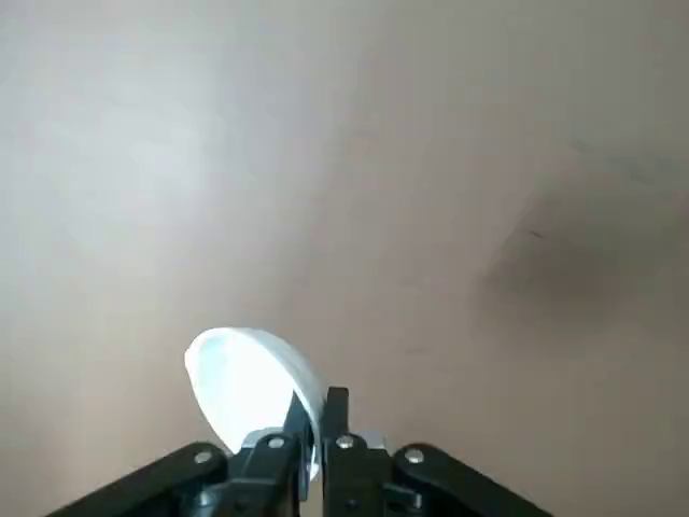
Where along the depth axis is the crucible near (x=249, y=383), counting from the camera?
The crucible near (x=249, y=383) sits about 17.2 cm away.
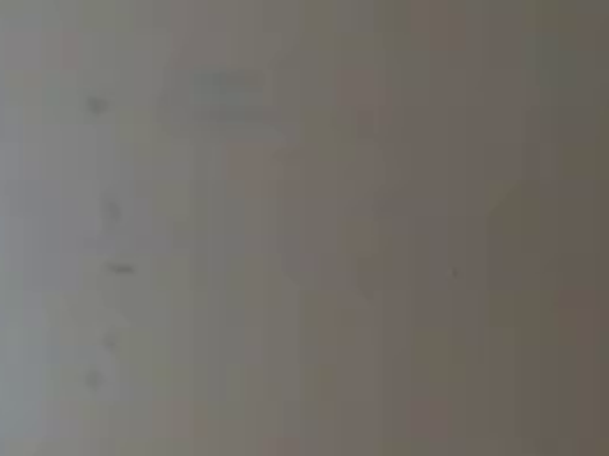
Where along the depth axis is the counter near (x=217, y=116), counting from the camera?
The counter near (x=217, y=116) sits about 29.3 cm away.
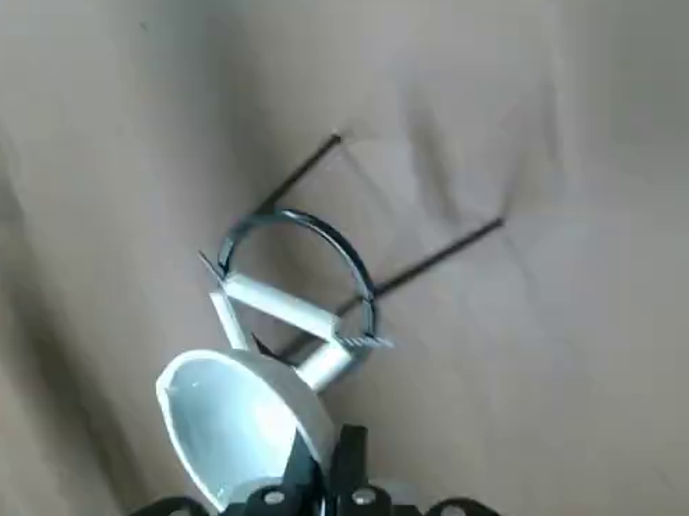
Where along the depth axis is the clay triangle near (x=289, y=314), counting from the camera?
The clay triangle near (x=289, y=314) sits about 24.7 cm away.
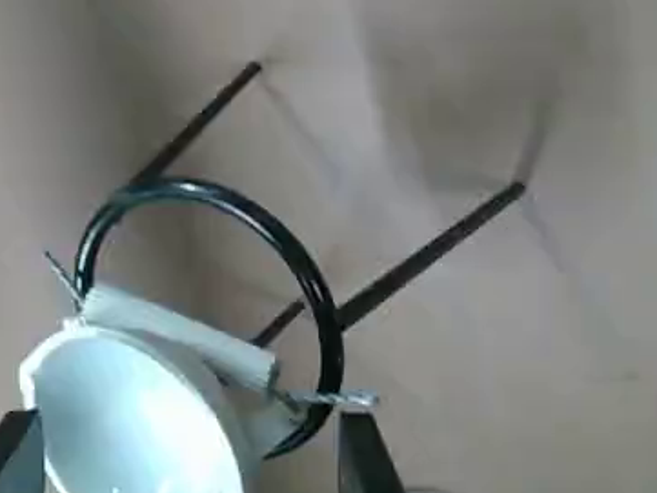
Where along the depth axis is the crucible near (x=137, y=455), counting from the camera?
The crucible near (x=137, y=455) sits about 18.1 cm away.
